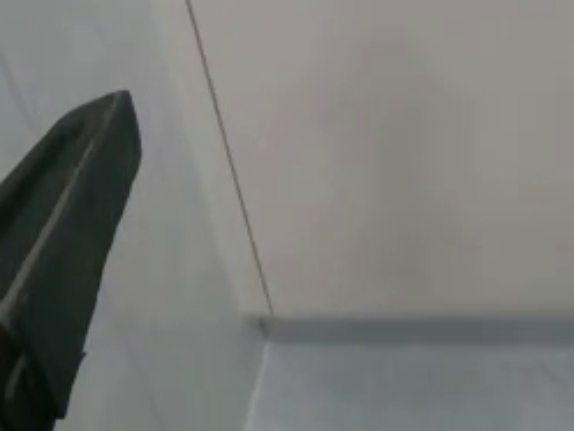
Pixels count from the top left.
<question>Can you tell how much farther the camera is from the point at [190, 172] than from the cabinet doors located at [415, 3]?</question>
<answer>Approximately 12.5 cm</answer>
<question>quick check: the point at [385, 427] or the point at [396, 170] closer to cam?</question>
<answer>The point at [396, 170]</answer>
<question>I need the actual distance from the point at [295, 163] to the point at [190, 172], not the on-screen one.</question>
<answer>Approximately 9.8 cm</answer>
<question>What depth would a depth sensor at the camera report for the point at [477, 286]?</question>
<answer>Approximately 79.9 cm</answer>
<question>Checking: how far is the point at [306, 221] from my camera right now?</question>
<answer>Approximately 76.9 cm</answer>
